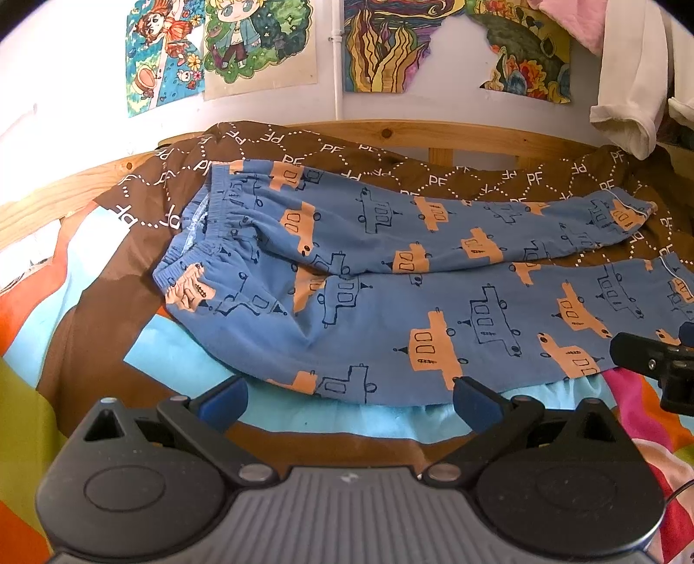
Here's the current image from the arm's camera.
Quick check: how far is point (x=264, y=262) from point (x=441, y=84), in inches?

~21.2 in

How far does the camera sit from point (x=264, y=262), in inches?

The camera is 13.1 in from point (x=264, y=262).

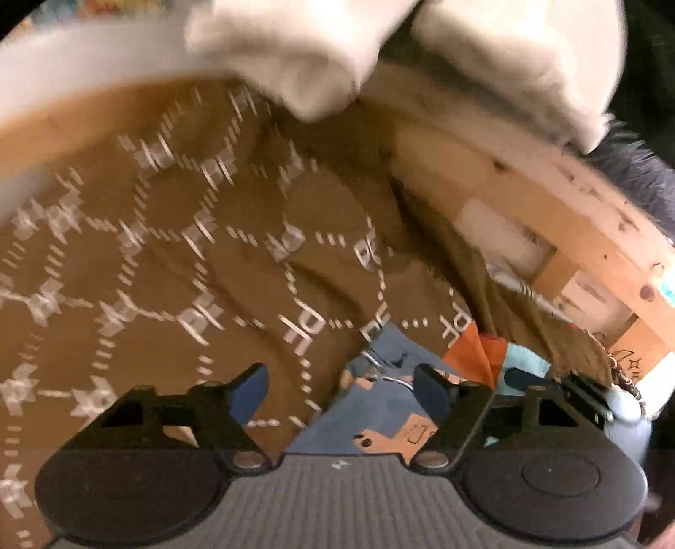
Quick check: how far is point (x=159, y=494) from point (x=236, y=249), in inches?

~7.6 in

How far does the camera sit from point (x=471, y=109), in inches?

The camera is 13.4 in from point (x=471, y=109).

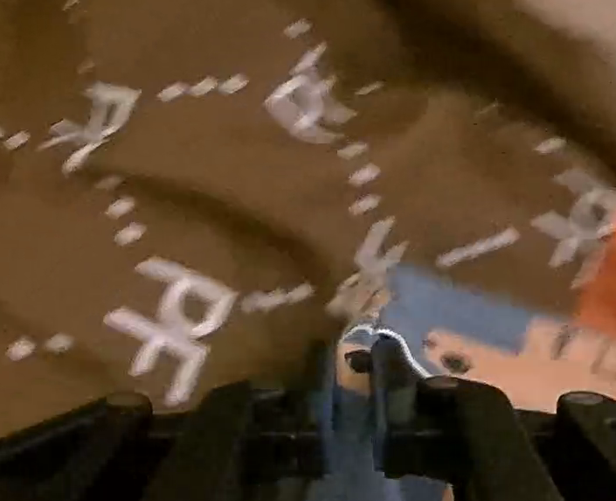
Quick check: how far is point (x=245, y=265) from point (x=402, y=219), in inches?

~2.0 in

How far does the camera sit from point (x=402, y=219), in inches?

The camera is 7.5 in from point (x=402, y=219).

